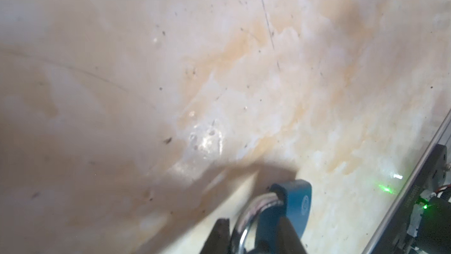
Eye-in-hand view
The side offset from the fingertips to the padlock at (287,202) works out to 2 centimetres to the right.
